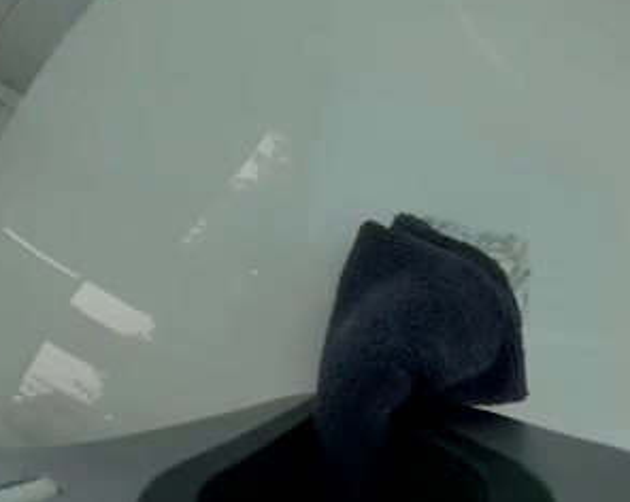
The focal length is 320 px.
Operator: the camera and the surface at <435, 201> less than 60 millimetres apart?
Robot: no
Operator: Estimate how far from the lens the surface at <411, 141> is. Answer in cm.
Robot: ~13.3 centimetres
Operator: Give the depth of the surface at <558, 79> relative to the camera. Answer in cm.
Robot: ~12.8 centimetres
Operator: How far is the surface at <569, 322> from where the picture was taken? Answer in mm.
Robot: ~116 millimetres
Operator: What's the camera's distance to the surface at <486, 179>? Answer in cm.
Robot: ~12.8 centimetres
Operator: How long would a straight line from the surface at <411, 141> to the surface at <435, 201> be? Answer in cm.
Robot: ~2.9 centimetres
